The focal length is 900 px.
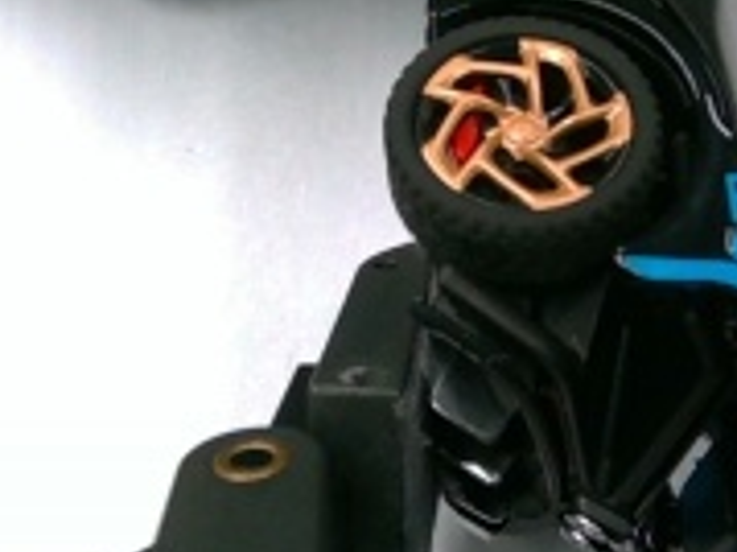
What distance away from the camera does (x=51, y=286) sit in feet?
0.50

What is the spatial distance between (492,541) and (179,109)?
94mm

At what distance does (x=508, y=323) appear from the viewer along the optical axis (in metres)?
0.07

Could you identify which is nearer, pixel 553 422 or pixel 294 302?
pixel 553 422

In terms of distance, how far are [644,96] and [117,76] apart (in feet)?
0.42

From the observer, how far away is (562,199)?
0.06m

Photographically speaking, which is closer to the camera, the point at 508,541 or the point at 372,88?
the point at 508,541

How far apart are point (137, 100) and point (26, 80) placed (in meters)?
0.02

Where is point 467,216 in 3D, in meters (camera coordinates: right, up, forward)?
(0.007, 0.004, 0.060)

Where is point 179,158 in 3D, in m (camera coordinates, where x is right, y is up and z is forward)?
(-0.032, 0.020, 0.161)

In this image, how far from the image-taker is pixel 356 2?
0.17 meters

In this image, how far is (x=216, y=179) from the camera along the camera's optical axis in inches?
6.19

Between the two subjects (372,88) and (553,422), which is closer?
(553,422)

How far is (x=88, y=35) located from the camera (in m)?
0.18

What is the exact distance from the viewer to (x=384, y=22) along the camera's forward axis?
0.17 metres

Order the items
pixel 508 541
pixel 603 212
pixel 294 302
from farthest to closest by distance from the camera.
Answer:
pixel 294 302 → pixel 508 541 → pixel 603 212

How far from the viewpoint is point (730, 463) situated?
0.08 meters

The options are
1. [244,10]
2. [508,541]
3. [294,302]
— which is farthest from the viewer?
[244,10]

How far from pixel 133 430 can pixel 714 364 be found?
95mm

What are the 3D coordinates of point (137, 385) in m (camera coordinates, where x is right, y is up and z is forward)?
(-0.034, -0.016, 0.142)

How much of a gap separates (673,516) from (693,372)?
0.03 m

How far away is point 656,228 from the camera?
0.200ft

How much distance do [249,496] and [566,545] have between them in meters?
0.07
